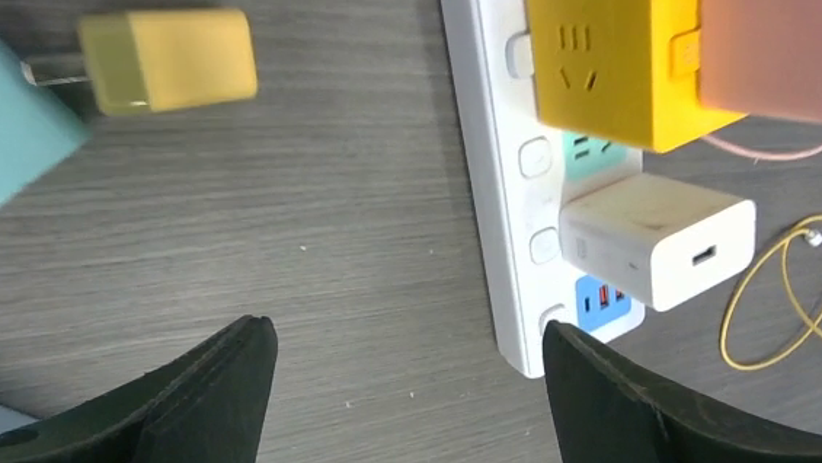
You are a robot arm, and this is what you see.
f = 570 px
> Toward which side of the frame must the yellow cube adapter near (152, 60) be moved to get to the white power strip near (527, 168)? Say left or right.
Right.
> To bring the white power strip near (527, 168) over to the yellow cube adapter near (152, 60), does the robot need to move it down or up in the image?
Up.
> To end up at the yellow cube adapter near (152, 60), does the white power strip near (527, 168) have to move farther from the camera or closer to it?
Closer.
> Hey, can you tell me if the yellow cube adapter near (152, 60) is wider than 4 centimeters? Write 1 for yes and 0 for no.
0
